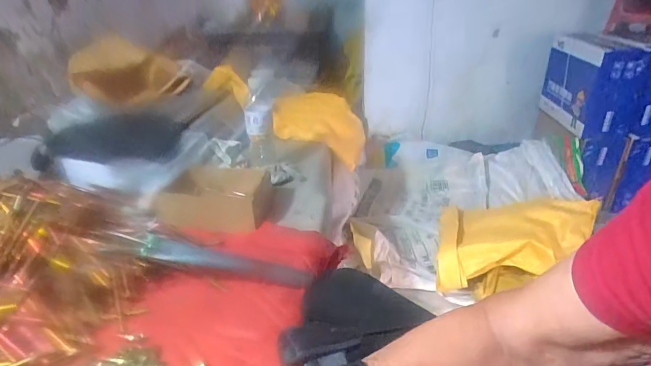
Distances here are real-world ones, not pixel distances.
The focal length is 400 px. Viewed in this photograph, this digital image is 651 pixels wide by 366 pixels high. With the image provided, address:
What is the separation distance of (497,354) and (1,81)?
1.455 metres

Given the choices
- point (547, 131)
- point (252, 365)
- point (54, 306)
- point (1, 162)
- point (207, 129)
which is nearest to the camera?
point (252, 365)

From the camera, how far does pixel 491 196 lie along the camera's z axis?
5.259ft

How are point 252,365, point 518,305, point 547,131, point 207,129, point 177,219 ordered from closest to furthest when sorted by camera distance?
point 518,305, point 252,365, point 177,219, point 207,129, point 547,131

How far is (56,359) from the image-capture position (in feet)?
1.510

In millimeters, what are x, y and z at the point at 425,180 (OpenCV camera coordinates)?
(398, -9, 1591)

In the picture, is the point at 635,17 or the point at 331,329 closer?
the point at 331,329

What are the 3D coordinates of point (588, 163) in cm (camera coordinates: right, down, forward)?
(106.4, -8.1, 161.4)

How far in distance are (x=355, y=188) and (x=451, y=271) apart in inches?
14.93

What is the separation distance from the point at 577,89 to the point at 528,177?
1.265ft

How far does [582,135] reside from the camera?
1.598 m

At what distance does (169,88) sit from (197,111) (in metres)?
0.109

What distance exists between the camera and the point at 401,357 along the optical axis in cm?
31.7

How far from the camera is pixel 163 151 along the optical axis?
871mm

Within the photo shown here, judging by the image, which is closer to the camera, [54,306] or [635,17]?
[54,306]

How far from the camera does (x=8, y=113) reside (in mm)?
1193

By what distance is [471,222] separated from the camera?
131.1 centimetres

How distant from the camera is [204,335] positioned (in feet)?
1.574

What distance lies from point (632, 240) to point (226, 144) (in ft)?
2.622

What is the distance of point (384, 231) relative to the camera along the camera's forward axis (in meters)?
1.469

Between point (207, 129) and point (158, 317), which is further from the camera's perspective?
point (207, 129)

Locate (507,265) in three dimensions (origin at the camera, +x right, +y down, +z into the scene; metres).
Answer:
(0.513, 0.233, 1.126)

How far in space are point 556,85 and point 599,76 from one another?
14.3 centimetres
